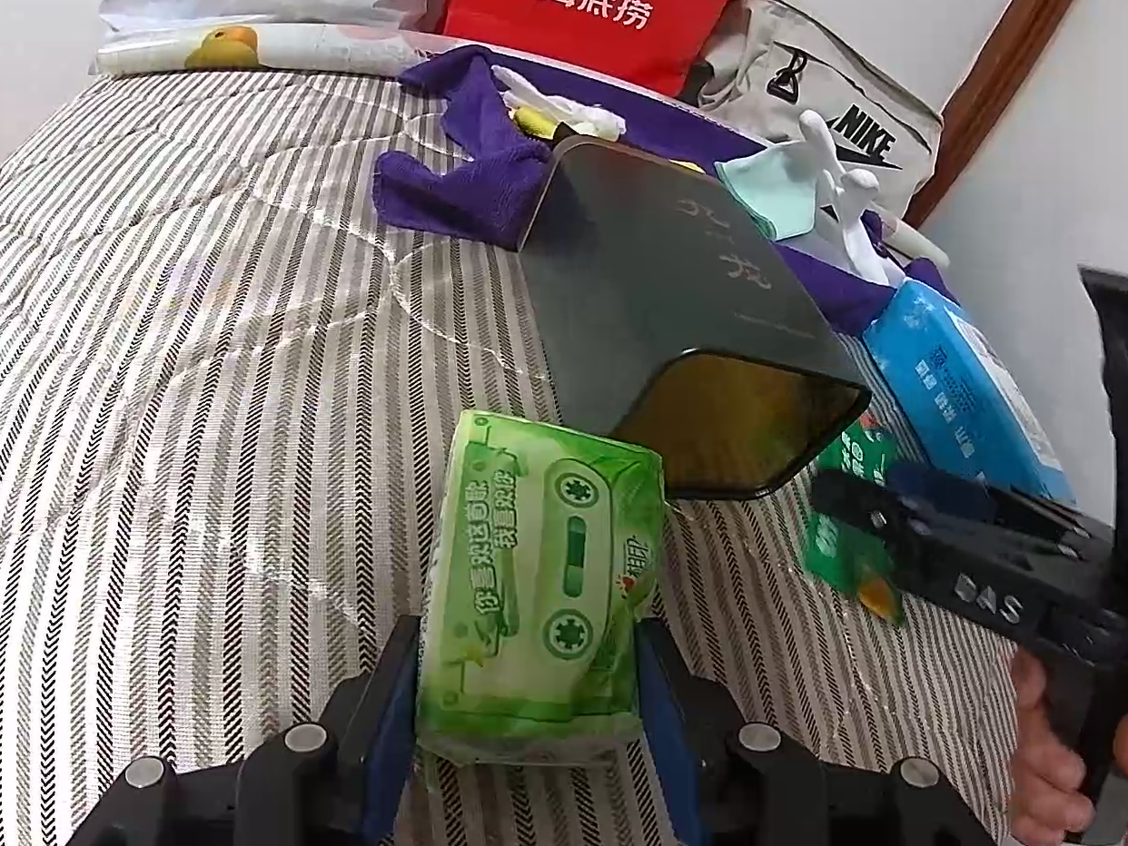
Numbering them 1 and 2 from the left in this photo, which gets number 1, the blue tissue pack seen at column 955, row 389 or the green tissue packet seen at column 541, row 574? The green tissue packet.
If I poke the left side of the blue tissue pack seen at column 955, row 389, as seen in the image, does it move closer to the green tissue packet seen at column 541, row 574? No.
